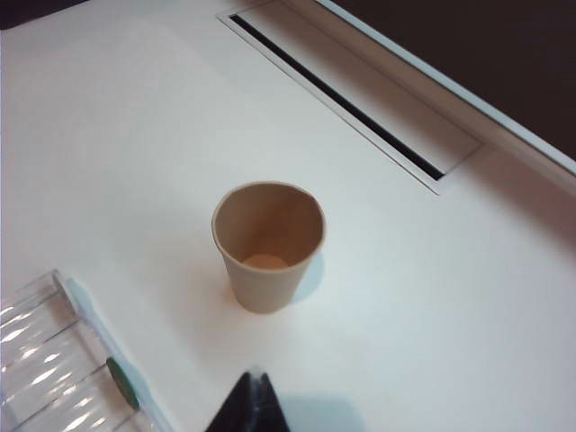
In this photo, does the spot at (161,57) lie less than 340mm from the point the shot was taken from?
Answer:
no
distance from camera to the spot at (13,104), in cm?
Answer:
around 44.4cm
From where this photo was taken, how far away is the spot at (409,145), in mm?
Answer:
around 471mm
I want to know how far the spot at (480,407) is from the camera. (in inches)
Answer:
around 12.1in
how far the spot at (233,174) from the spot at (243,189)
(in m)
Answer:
around 0.132m
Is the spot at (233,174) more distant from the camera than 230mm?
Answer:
yes
